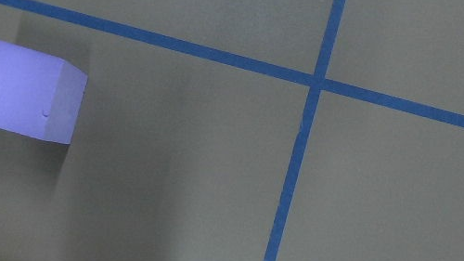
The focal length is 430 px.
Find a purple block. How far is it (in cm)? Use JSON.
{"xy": [23, 90], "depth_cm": 30.4}
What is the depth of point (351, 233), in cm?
36.9
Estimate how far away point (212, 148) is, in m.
0.367
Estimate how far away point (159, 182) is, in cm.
36.7
